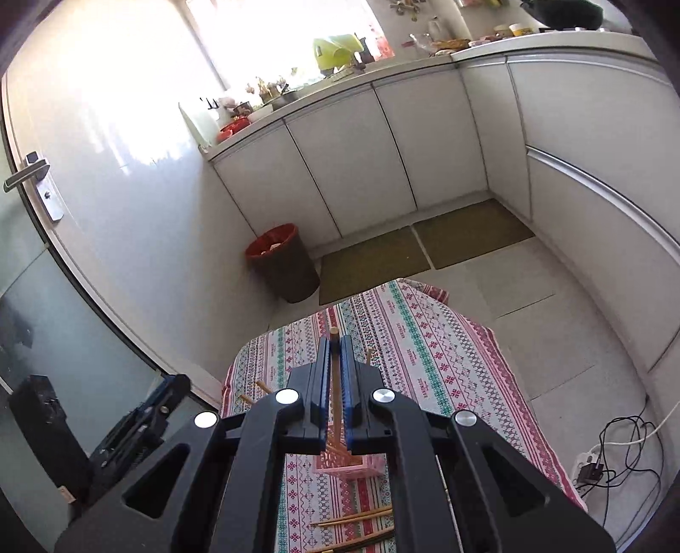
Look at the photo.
The spot at x=332, y=155 or the spot at x=351, y=249: which one is nearer the camera?
the spot at x=332, y=155
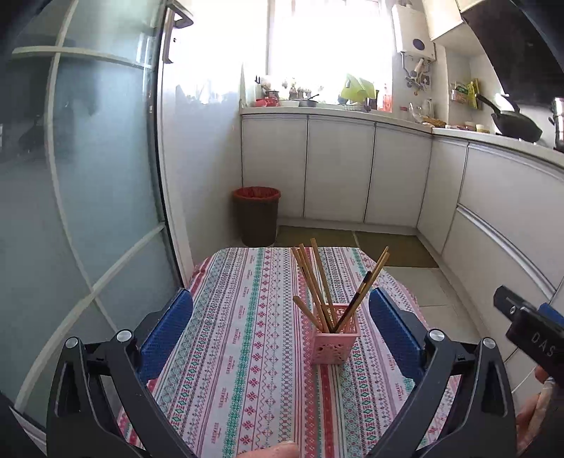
The spot at x=306, y=278 or the spot at x=187, y=274: which one is nearer the camera?
the spot at x=306, y=278
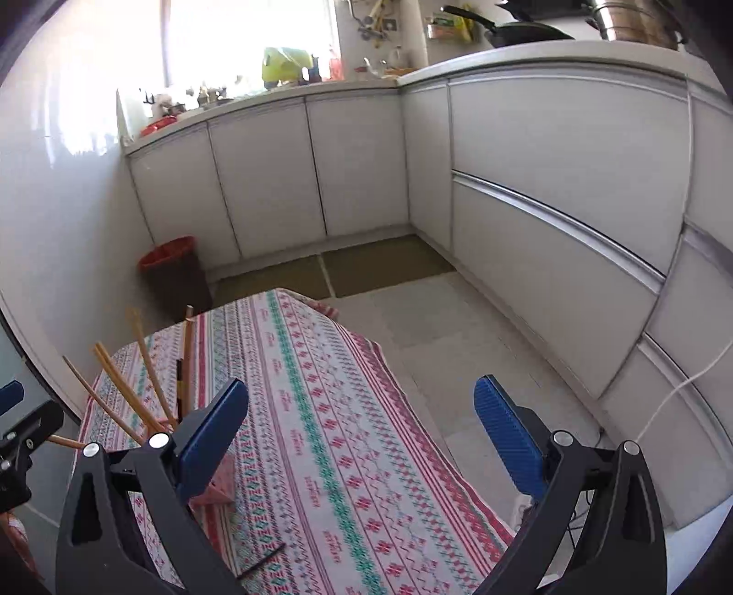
The spot at x=308, y=467 or the spot at x=285, y=232: which one is nearer the camera?
the spot at x=308, y=467
